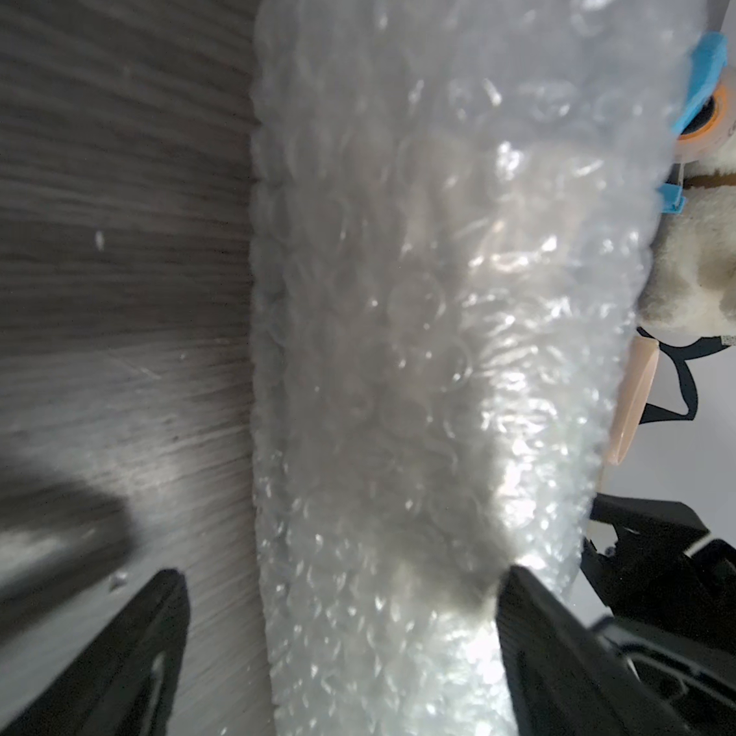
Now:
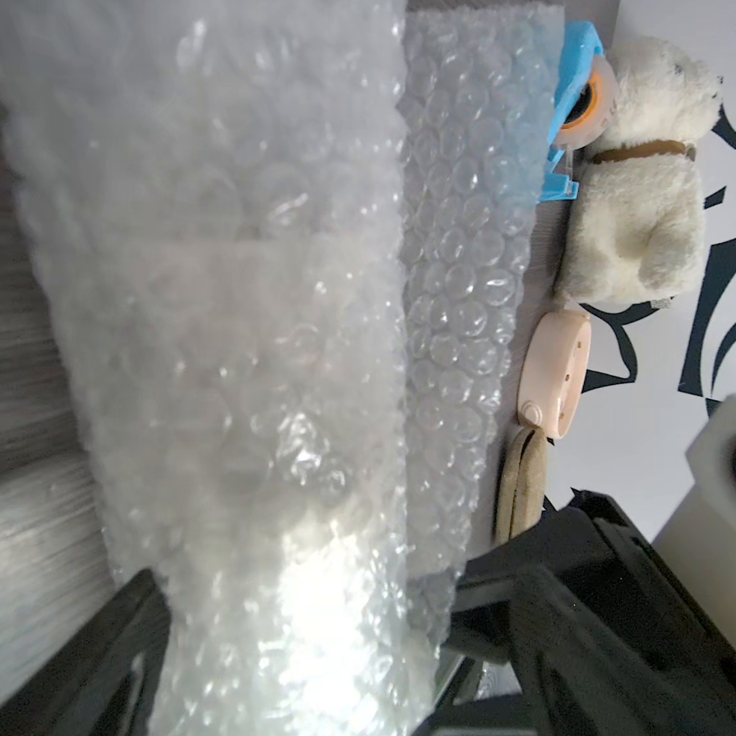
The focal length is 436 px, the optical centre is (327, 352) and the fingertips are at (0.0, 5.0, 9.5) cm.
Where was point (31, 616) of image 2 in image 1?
[199, 521]
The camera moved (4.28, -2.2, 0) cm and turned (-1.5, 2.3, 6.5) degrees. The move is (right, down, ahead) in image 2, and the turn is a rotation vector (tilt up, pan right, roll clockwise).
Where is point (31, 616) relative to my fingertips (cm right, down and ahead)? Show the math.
Match in image 1: (199, 521)
Lens distortion: small
Without the rotation = (199, 521) rotated by (1.5, -2.3, -6.5) degrees = (201, 524)
Parallax in x = 201 − 31 = 170 px
Pixels from centre = 201 − 327 = -126 px
Depth = (focal length × move right − pixels from centre × move ahead) ÷ parallax = (436 × 4.28 − (-126) × 0) ÷ 170 = (1866.08 − 0) ÷ 170 = 1866.08 ÷ 170 = 11.0 cm
Right of the camera ≈ -7.5 cm
Down from the camera ≈ 6.3 cm
From the fingertips = (right, down, depth) − fingertips = (-7.5, 6.3, 11.0) − (0.0, 5.0, 9.5) = (-7.5, 1.3, 1.5) cm
Between the fingers? no
